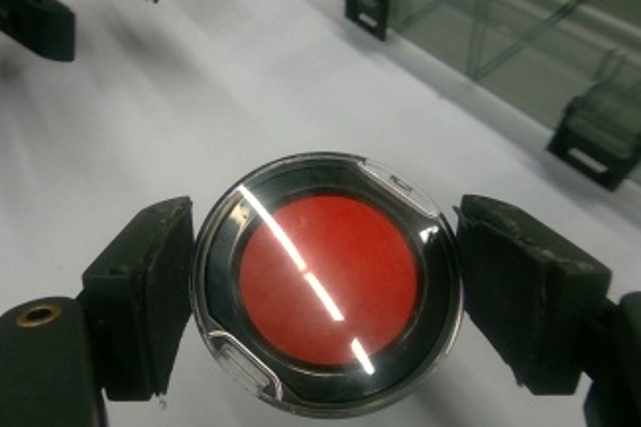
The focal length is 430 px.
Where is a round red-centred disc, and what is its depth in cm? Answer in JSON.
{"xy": [327, 270], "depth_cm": 8.5}
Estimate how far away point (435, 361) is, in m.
0.079
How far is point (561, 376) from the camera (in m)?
0.072
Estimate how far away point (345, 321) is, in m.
0.081
